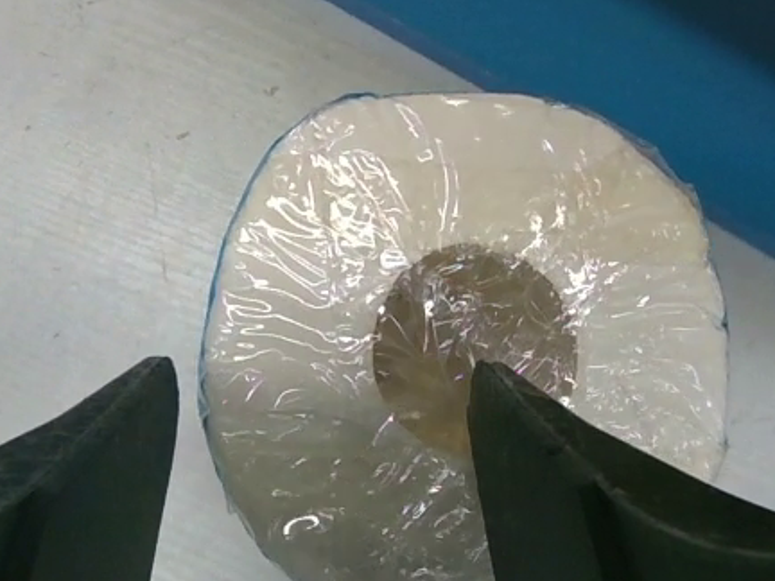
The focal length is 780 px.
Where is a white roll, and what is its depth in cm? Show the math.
Pixel: (467, 230)
Edges: (201, 355), (725, 355)
Span in the image = 725 - 201 = 524 px
Real span ~ 9.9 cm
Depth = focal length * real span / span in the image = 780 * 9.9 / 524 = 14.7 cm
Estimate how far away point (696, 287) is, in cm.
15.0
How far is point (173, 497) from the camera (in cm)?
24.7
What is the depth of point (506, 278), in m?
0.148
